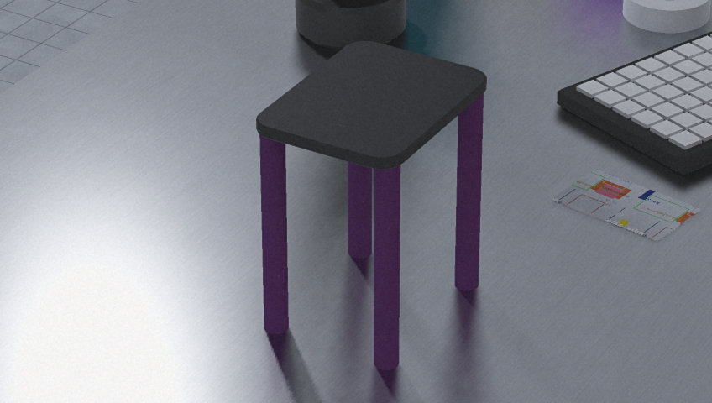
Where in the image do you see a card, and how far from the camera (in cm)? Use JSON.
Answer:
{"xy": [626, 205], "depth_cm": 173.5}

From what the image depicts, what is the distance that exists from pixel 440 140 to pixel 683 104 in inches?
6.82

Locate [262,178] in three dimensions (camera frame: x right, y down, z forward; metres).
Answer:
(-0.056, -0.014, 1.550)

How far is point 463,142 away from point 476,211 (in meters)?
0.051

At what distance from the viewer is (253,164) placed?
5.856 feet

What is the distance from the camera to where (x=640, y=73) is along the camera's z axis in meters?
1.865

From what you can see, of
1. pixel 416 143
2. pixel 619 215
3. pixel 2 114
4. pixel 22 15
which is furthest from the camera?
pixel 22 15

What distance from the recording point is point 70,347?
1590mm

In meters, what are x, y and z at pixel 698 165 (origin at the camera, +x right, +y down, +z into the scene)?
(0.234, -0.024, 1.774)

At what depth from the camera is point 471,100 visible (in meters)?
1.561

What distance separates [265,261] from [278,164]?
2.72 inches

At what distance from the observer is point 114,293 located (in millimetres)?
1643

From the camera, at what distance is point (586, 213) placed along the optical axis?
5.663 feet

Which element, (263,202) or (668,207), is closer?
(263,202)

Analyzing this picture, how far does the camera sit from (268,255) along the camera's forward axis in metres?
1.574

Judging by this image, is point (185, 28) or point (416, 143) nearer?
point (416, 143)

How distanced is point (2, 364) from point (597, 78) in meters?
0.516

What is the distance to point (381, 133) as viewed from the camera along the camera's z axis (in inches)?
59.65
